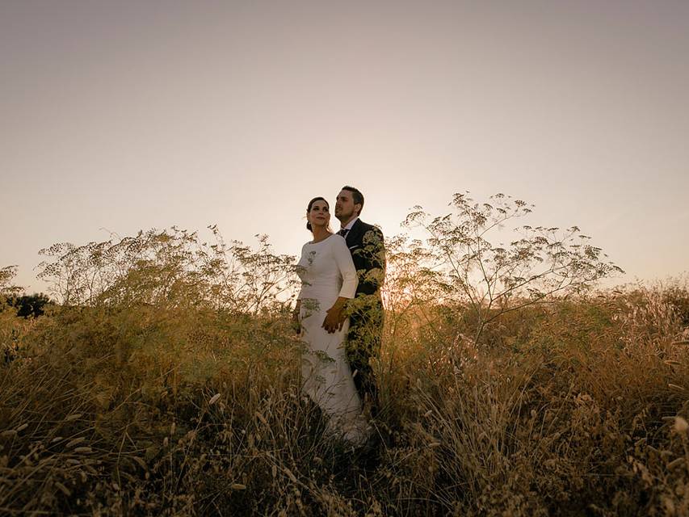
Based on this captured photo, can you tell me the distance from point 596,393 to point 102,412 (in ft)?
13.3

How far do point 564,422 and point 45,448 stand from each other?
140 inches

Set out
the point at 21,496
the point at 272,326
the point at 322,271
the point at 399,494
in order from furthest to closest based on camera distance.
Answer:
the point at 322,271 > the point at 272,326 > the point at 399,494 > the point at 21,496

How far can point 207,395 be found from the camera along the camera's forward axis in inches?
155

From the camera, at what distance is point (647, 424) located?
3.59m

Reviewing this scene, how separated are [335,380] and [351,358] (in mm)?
278

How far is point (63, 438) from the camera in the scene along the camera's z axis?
8.65 ft

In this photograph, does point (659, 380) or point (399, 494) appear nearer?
point (399, 494)

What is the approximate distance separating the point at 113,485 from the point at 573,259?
4891mm

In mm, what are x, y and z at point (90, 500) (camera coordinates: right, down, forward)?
(-1344, 1280, 2364)

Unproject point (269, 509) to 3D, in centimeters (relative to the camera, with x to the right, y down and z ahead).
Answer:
(-49, 165, 293)

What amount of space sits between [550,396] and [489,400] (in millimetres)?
1203

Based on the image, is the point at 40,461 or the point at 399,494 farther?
the point at 399,494

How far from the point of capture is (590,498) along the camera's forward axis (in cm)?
266

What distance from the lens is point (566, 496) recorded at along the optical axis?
7.97 feet

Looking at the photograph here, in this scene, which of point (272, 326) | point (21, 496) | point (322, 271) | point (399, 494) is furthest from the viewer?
point (322, 271)

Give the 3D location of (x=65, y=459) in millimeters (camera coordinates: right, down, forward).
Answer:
(-1670, 1205, 2683)

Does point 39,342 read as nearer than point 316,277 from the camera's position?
Yes

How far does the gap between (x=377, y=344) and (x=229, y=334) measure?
62.7 inches

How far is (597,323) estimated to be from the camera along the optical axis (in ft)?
14.9

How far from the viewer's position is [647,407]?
10.8 ft

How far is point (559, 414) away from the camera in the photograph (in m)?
3.80

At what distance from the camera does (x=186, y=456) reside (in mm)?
2726
